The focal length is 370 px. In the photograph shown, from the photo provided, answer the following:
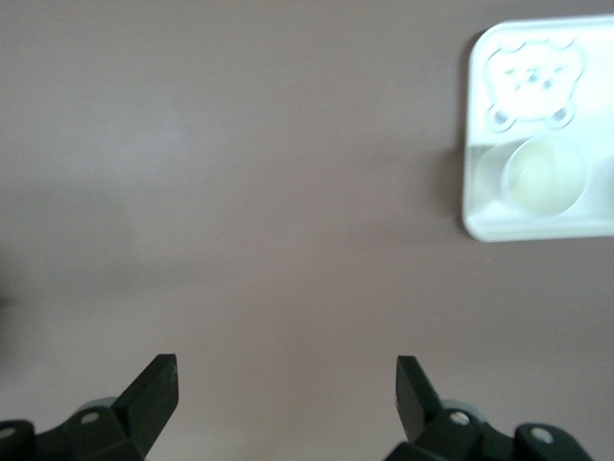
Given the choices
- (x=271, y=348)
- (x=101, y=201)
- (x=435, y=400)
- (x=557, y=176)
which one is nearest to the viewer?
(x=435, y=400)

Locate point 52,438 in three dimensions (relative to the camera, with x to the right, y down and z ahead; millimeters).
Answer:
(-71, 56, 102)

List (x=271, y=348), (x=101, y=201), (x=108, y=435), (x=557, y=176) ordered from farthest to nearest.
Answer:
(x=271, y=348), (x=101, y=201), (x=557, y=176), (x=108, y=435)

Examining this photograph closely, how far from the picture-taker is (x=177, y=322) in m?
0.453

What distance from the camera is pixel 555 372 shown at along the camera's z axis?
46.6 centimetres

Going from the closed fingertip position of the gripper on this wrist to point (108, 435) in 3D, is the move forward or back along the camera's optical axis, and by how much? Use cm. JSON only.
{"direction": "back", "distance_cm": 6.9}

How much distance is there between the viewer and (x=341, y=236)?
0.425 meters

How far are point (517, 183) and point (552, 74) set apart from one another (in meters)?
0.114

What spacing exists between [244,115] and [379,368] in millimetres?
341

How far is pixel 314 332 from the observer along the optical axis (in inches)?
17.91

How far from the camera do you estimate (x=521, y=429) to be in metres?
0.098

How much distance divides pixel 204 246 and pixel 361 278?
185 mm

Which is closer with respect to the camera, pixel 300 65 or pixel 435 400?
pixel 435 400

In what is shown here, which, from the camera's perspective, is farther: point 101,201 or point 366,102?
point 101,201

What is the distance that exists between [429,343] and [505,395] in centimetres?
12.8

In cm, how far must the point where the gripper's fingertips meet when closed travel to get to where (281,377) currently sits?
32.9

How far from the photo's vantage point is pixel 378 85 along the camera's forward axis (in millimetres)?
387

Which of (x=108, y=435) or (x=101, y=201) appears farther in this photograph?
(x=101, y=201)

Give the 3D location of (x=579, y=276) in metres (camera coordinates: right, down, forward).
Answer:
(0.319, 0.049, 0.435)

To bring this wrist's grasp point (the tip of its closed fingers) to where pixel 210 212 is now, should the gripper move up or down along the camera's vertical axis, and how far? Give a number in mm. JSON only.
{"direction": "up", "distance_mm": 87}

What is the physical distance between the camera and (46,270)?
438mm

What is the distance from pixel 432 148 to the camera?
0.401 metres

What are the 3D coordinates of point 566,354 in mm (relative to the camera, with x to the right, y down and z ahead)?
(320, 150, 460)

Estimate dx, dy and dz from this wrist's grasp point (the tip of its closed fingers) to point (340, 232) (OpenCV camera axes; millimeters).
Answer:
(45, -64, 260)

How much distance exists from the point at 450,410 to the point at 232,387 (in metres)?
0.416

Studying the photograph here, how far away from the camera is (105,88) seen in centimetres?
38.9

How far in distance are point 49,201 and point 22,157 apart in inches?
2.07
